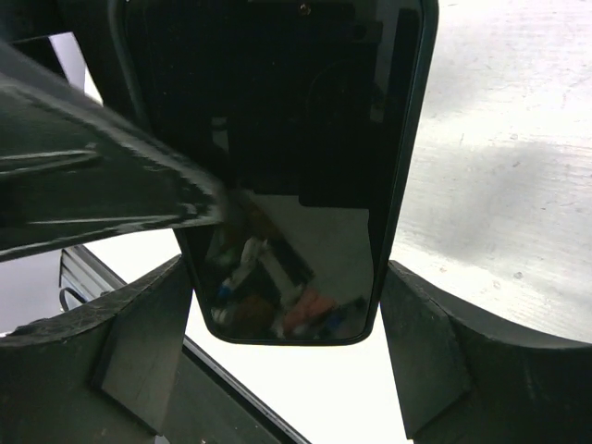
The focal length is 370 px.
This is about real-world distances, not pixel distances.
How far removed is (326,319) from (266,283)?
0.106 ft

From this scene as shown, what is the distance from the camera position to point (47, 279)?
27.37 inches

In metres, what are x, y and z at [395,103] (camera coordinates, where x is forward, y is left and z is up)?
(0.091, -0.025, 0.029)

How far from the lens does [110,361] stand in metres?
0.079

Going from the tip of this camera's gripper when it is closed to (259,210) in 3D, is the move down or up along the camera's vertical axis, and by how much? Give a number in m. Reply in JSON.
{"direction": "up", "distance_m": 0.022}

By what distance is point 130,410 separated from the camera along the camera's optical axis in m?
0.089

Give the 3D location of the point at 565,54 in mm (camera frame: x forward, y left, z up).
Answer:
(193, -145, 89)

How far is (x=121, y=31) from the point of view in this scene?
0.272 ft

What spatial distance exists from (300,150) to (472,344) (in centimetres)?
6.3

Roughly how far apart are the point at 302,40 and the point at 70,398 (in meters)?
0.086

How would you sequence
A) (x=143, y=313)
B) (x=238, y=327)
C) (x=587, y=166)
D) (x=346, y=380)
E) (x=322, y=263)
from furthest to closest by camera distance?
(x=346, y=380)
(x=587, y=166)
(x=238, y=327)
(x=322, y=263)
(x=143, y=313)

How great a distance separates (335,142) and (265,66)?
0.027 metres

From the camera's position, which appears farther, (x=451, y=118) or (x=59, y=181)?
(x=451, y=118)

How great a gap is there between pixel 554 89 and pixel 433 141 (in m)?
0.069

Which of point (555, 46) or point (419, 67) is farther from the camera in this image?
point (555, 46)

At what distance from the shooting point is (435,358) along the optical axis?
9.0 centimetres

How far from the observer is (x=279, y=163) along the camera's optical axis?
0.340 feet

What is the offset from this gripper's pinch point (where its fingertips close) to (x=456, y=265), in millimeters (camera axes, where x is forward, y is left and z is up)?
(85, -108, -10)

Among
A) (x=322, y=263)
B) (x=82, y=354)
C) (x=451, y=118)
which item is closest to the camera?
(x=82, y=354)

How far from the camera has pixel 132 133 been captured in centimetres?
9.3

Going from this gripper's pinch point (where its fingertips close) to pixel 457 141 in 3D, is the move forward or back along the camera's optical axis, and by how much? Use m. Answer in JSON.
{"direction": "forward", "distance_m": 0.081}

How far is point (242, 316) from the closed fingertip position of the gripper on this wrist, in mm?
30

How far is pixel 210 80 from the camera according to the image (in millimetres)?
89

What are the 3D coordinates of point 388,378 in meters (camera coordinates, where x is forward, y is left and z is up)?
(0.269, -0.070, -0.117)

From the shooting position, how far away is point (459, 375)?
0.255ft

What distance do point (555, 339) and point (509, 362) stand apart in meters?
0.016

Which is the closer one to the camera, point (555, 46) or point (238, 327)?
point (238, 327)
